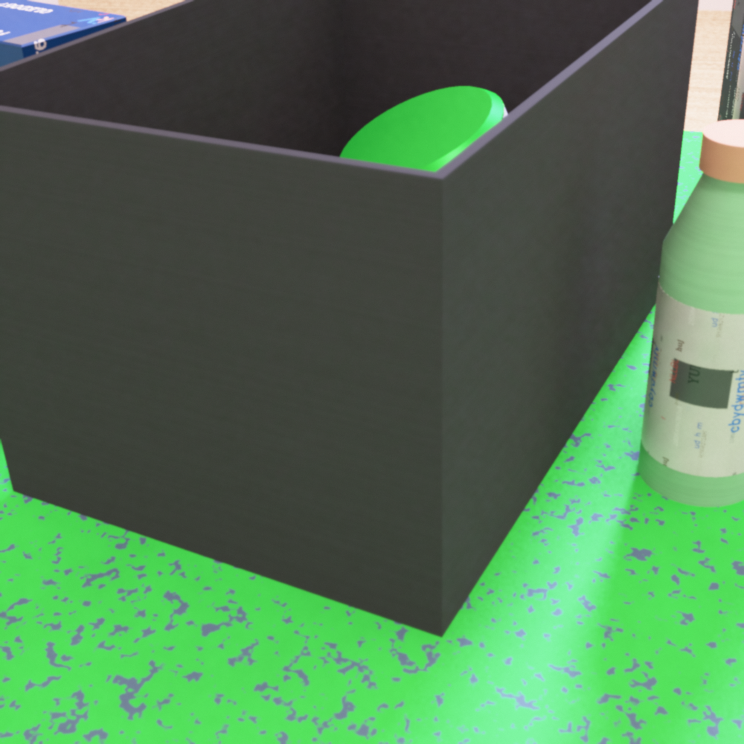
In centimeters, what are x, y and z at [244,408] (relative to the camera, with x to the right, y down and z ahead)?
(-4.4, 1.3, 38.0)

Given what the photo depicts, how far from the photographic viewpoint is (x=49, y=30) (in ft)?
1.597

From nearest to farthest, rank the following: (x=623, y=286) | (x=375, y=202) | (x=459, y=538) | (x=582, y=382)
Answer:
(x=375, y=202)
(x=459, y=538)
(x=582, y=382)
(x=623, y=286)

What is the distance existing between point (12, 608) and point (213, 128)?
249 mm

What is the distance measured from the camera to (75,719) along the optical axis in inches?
14.25

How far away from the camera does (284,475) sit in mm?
387

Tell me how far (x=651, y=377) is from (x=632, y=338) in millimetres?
127

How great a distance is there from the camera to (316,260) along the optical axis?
33.5 cm

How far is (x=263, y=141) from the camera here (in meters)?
0.579

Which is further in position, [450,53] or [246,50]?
[450,53]

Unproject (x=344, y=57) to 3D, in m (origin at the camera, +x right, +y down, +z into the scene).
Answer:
(-0.016, -0.181, 0.636)

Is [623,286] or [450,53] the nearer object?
[623,286]

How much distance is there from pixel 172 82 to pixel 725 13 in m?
4.752

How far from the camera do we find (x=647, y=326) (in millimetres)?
577

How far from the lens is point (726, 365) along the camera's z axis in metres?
0.413

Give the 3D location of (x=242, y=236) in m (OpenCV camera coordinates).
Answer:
(-0.040, -0.042, 0.344)

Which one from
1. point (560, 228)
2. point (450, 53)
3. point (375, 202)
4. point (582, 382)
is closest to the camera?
point (375, 202)

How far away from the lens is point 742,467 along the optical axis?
43.9 cm

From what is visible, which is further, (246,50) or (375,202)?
(246,50)

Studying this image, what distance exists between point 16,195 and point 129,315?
0.057 meters

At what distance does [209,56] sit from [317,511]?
24.5 cm

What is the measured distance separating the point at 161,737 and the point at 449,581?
10.8 cm

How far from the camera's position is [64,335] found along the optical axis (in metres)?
0.407
